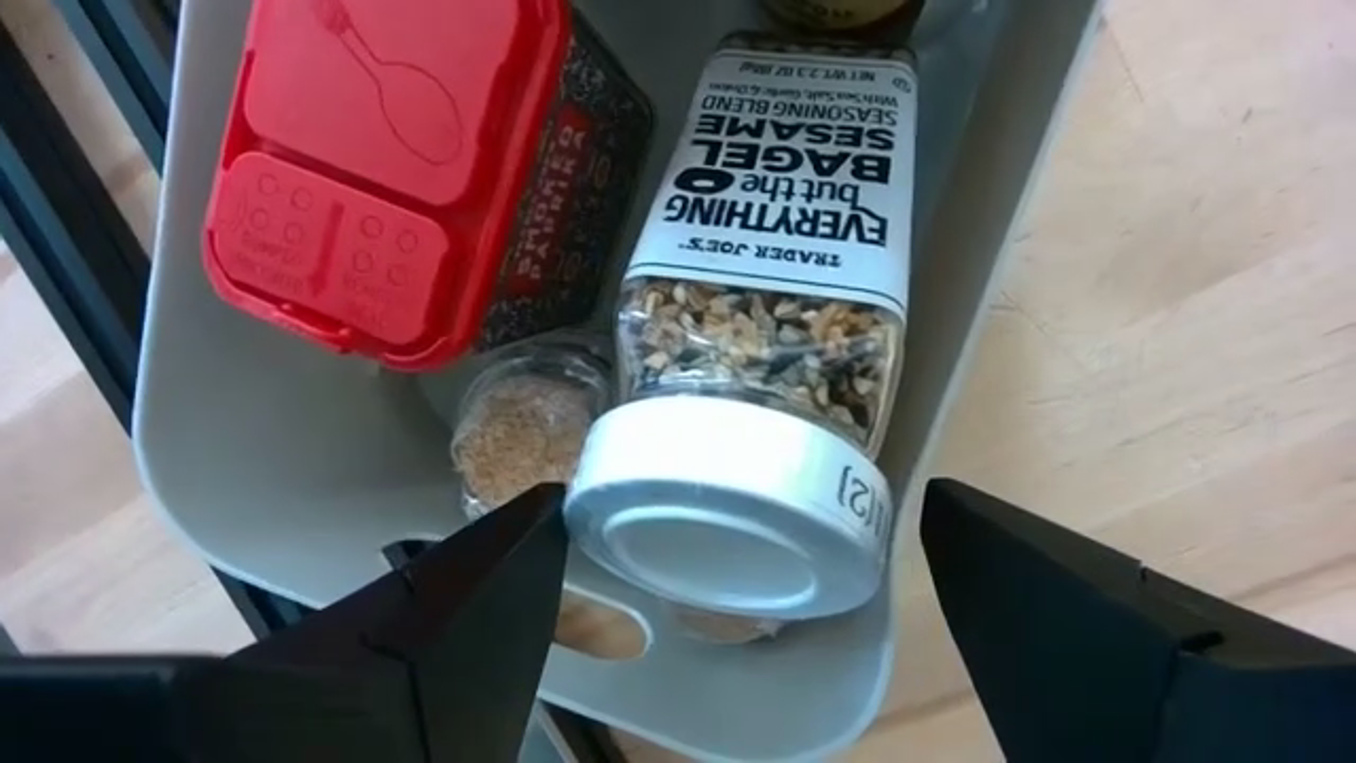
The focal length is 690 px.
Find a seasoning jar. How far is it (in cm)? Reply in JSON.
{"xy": [732, 507], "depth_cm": 8.5}
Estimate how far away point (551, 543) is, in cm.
9.6
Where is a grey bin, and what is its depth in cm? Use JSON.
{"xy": [289, 437], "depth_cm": 14.6}
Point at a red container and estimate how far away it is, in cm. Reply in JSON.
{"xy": [439, 126], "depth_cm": 10.2}
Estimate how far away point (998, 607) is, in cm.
8.5
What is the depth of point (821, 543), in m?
0.09
